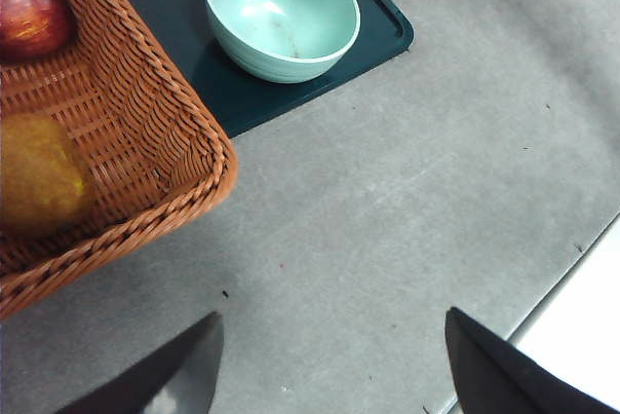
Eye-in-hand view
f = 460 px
Relative to the gripper's current aim, how far over and up or down is the bowl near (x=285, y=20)? No need to be exact. Reply in plain English. Answer: Along its own axes, the gripper should go toward the bowl by 0.05m to the left and 0.08m up.
Report fingertip-to-wicker basket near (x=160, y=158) range. No need to be exact. Reply in plain English. Answer: The distance from the fingertips to the wicker basket is 0.23m.
Estimate how far from the lens the bowl is. No need to be exact. Reply in plain English. Answer: The z-distance from the camera to the bowl is 0.42m.
